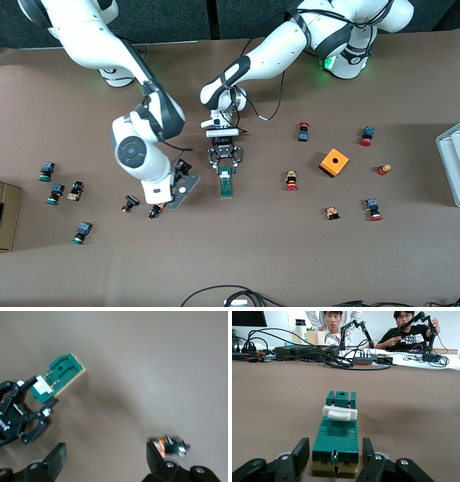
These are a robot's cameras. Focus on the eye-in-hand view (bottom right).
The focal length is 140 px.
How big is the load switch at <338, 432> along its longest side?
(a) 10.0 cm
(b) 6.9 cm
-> a
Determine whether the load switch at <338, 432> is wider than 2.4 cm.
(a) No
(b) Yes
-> b
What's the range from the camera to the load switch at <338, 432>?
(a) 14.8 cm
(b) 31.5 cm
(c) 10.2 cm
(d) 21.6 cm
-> a
